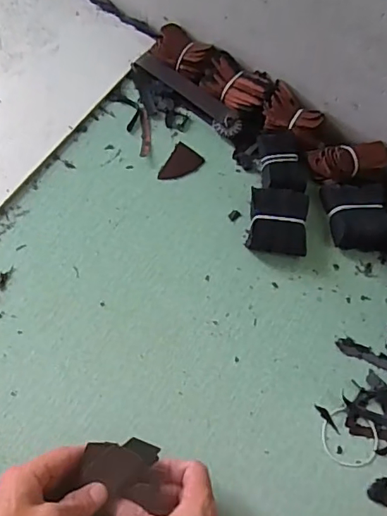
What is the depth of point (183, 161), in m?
0.57
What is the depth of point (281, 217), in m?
0.51
